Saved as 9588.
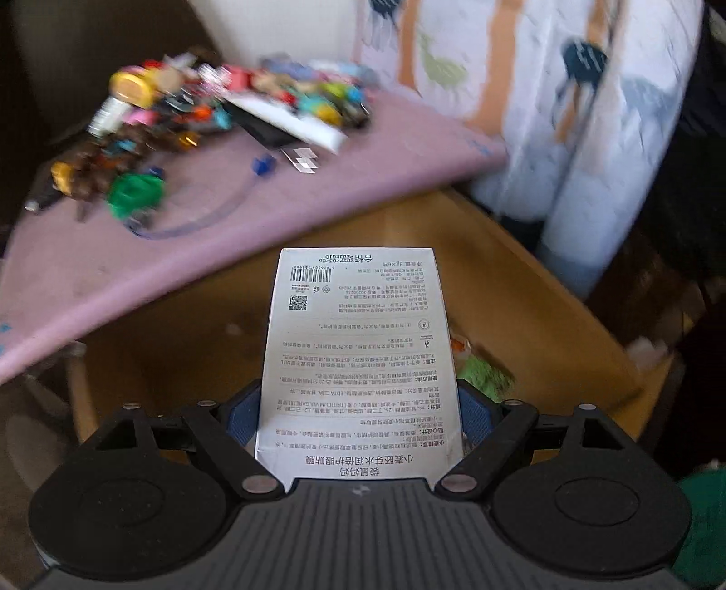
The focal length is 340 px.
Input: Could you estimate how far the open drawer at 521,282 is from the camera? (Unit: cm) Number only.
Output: 27.8
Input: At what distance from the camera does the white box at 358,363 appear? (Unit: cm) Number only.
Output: 12.7
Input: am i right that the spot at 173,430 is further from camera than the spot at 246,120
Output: no
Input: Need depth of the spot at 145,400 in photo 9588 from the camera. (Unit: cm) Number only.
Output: 28.3
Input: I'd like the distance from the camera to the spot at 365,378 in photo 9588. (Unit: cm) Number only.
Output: 12.4
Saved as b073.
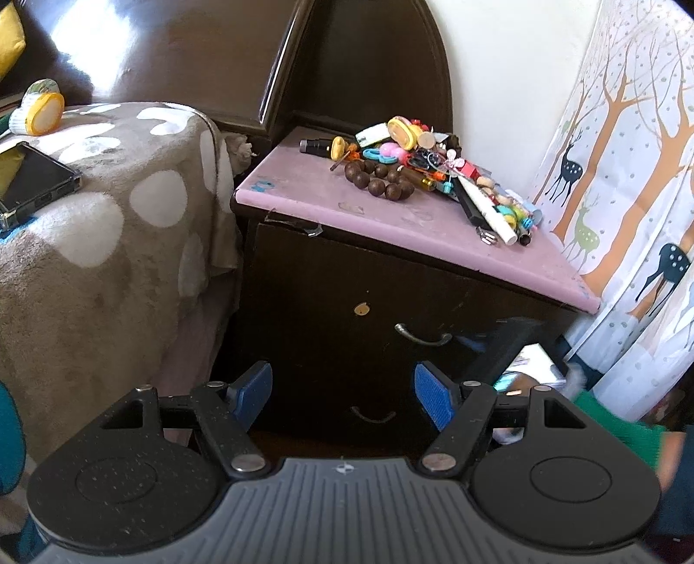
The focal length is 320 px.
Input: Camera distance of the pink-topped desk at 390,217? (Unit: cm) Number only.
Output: 31.5
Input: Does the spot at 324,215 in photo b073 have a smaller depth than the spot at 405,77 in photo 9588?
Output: yes
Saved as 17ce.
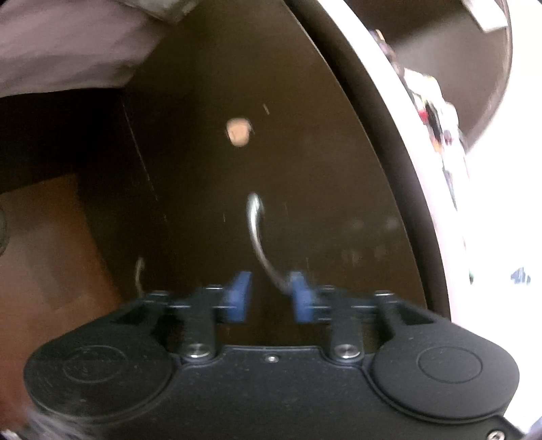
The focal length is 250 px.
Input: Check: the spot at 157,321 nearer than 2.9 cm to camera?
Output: no
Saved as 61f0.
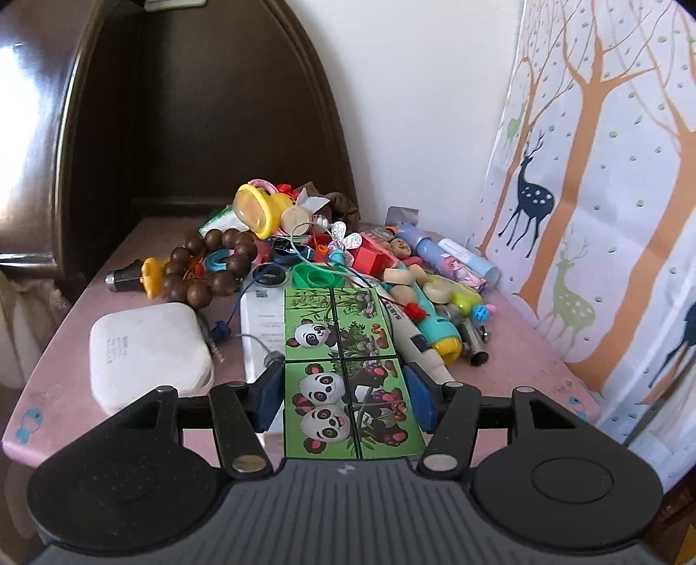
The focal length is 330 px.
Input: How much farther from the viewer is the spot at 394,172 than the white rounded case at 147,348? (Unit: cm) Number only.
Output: 30.6
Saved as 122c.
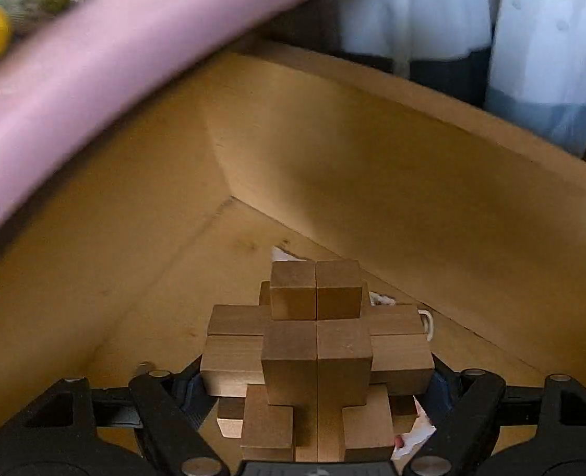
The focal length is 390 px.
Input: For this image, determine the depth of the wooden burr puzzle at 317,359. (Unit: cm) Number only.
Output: 9.2
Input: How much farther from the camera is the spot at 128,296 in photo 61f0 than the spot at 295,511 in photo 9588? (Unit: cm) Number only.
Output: 19.0
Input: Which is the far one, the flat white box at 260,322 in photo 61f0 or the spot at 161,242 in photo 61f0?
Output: spot at 161,242 in photo 61f0
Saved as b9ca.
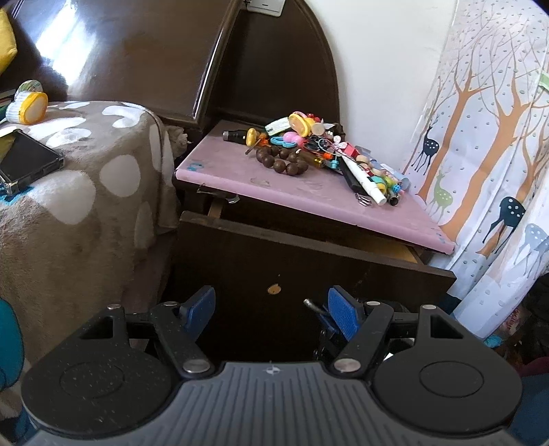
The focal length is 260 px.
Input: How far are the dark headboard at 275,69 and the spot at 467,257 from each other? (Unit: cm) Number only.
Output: 59.8
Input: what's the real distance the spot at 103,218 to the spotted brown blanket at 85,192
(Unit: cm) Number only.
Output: 3.6
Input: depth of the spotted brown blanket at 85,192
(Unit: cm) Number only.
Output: 20.5
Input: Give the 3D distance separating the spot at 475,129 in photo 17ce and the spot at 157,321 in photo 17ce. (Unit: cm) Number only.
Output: 49.8
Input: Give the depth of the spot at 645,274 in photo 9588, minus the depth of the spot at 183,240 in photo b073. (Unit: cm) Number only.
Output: 19.9
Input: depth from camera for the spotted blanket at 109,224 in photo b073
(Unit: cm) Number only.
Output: 18.5
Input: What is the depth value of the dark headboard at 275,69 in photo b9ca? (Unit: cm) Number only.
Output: 53.8
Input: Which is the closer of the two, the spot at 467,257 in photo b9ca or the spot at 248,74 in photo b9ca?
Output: spot at 467,257 in photo b9ca
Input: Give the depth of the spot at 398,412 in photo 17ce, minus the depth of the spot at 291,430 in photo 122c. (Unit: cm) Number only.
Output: -6.0
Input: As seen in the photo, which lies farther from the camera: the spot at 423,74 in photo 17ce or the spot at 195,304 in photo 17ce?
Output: spot at 423,74 in photo 17ce
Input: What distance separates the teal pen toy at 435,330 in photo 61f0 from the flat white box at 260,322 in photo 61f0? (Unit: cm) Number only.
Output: 12.3
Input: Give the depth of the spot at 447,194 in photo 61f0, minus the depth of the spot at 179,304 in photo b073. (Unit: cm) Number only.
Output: 22.7
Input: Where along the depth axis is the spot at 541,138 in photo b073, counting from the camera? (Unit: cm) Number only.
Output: 57.6
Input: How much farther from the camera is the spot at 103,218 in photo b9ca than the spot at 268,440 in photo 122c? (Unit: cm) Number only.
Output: 13.8
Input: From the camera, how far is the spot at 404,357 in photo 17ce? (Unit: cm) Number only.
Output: 5.1
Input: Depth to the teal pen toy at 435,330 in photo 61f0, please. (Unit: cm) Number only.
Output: 22.9
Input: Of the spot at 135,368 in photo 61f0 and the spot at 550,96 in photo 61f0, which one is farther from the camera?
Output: spot at 550,96 in photo 61f0
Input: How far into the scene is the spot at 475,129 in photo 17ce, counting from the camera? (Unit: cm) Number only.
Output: 31.3
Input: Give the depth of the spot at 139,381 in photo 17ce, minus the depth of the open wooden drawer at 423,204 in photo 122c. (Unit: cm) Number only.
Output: -12.7
